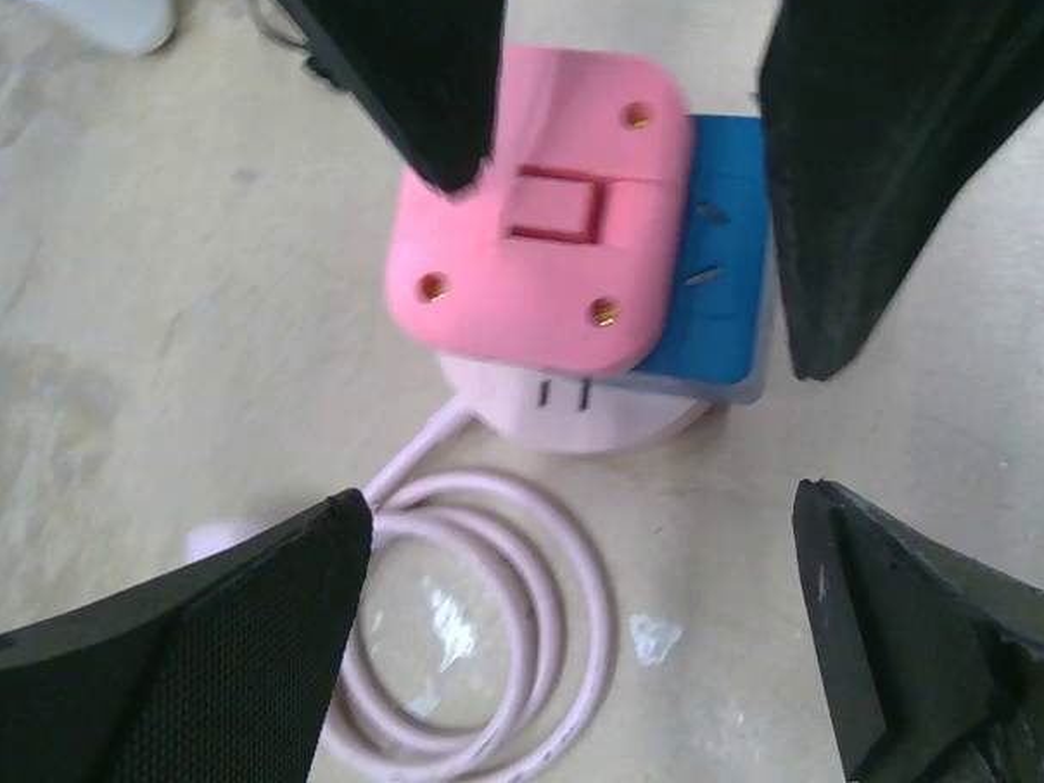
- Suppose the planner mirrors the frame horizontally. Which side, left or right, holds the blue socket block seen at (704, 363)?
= left
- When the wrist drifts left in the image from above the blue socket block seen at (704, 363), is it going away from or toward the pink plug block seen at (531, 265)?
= toward
